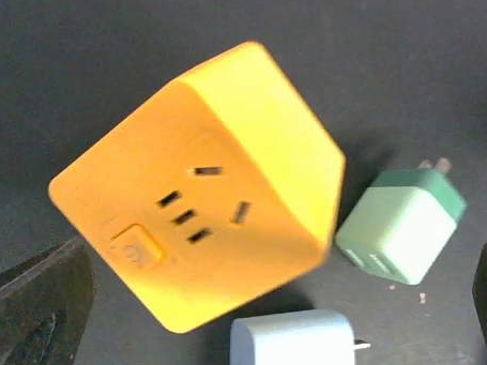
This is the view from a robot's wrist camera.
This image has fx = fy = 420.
- Held up as a printed transparency and seen from its printed side, which side of the green adapter would the white plug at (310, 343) be on, right or left?
= left
- Turn the image a quarter turn counterclockwise. Which of the green adapter or the white plug would then be further left?
= the green adapter
- If the image were flipped left-to-right, on which side of the green adapter would the yellow cube socket be, left or right?
= right
- A scanner reads this picture one horizontal line at a time, beginning with the top line. Which of the white plug or the yellow cube socket does it reach first?
= the yellow cube socket
- After mirroring the image horizontally, which of the two has the larger x coordinate, the yellow cube socket or the white plug?
= the yellow cube socket
- If the camera's near clipping plane were pushed steadily outward, which of the yellow cube socket or the green adapter would get clipped first?
= the yellow cube socket
